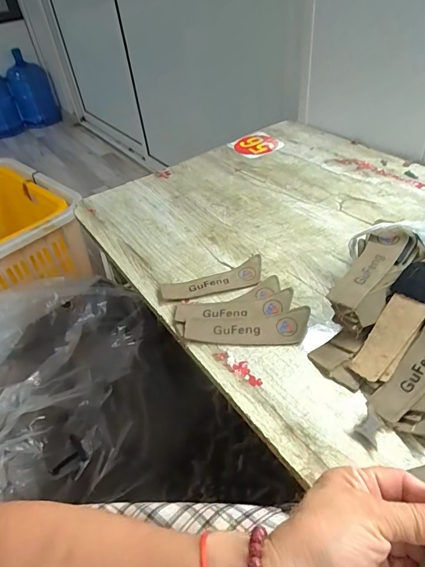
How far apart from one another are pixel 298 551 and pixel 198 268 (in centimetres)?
43.0

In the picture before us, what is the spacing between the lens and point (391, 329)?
0.419 metres

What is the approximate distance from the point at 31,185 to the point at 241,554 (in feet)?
4.381

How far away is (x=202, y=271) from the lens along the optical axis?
588 millimetres

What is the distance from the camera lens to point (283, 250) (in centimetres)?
60.7

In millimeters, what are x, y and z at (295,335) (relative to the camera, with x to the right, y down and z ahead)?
(101, 63, 466)

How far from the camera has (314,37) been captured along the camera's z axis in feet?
2.875

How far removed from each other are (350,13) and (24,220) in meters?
1.182

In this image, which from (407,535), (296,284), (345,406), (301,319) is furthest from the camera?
(296,284)

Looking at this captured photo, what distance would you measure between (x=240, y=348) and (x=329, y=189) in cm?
42.0

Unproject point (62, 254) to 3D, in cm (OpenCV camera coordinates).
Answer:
(-45.2, -8.8, 114.9)

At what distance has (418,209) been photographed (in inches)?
26.01

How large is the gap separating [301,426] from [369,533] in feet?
0.595

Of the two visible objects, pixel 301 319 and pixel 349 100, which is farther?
pixel 349 100

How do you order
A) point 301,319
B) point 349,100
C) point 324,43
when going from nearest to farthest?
point 301,319
point 324,43
point 349,100

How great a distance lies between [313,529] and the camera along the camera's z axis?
20.9cm

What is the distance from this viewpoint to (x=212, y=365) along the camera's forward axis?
0.454 meters

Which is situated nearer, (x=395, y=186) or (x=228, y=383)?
(x=228, y=383)

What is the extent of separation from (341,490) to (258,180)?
655 millimetres

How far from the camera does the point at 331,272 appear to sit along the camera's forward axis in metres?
0.560

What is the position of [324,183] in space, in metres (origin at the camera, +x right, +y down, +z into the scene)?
(0.221, -0.198, 0.753)

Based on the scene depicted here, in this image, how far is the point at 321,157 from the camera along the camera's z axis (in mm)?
845
